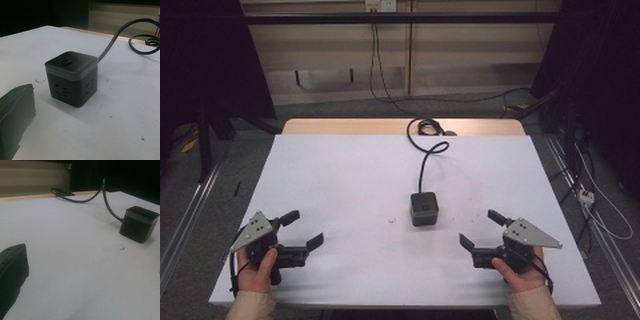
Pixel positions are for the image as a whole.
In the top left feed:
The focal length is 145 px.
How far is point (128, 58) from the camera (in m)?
0.341
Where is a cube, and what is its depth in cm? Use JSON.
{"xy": [72, 78], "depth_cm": 18.1}
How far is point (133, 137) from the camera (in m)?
0.164
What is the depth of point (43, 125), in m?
0.183
